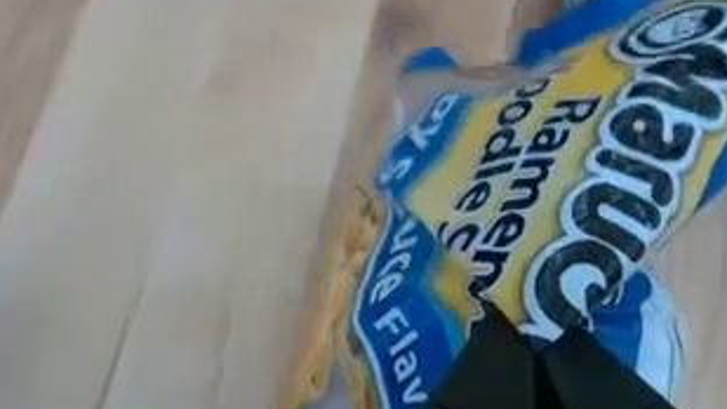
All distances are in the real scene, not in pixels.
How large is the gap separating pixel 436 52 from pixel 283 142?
56 millimetres

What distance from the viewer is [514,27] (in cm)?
24.7

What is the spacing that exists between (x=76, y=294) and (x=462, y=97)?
0.13 meters

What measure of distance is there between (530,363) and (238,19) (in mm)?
186

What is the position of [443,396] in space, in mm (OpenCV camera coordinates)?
(8, 19, 75)

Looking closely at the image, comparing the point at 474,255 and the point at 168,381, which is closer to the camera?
the point at 474,255

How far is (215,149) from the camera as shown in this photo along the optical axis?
0.23 metres

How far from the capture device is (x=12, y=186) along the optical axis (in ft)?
0.74

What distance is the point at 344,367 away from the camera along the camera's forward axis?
12.8cm

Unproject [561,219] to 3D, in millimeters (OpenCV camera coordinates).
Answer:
(28, 2, 107)

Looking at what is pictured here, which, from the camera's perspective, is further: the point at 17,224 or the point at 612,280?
the point at 17,224

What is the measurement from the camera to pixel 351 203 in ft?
0.74

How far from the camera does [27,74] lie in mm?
237

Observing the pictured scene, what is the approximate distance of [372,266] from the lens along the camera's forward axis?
13.5 cm

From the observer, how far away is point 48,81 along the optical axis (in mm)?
236

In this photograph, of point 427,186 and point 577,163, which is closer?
point 577,163

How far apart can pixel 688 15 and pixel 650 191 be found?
3.9 cm

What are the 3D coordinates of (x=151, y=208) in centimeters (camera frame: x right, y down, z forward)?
(-6.0, 0.1, 22.5)

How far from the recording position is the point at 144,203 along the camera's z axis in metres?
0.23

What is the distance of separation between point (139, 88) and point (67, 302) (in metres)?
0.07

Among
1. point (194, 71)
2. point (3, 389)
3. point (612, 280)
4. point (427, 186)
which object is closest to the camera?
point (612, 280)

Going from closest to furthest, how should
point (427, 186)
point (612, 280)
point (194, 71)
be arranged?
point (612, 280) → point (427, 186) → point (194, 71)

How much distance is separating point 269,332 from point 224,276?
21 mm
